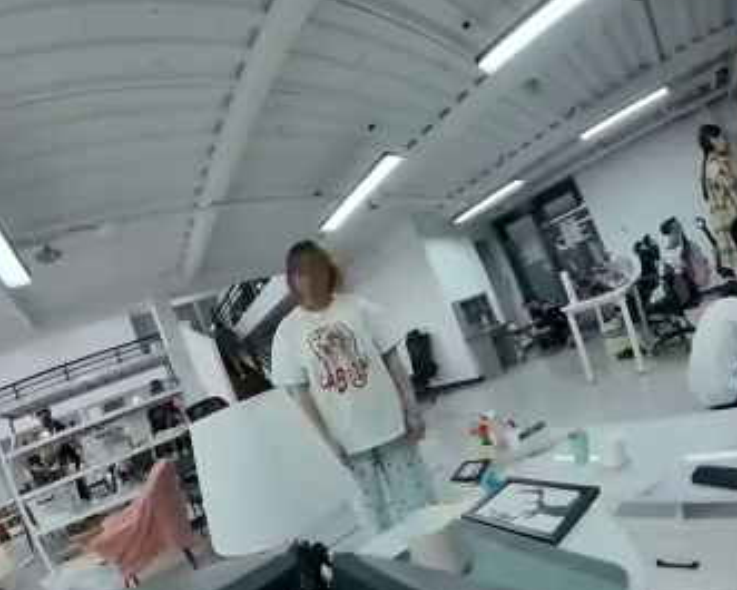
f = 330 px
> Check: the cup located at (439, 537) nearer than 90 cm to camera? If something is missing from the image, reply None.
yep
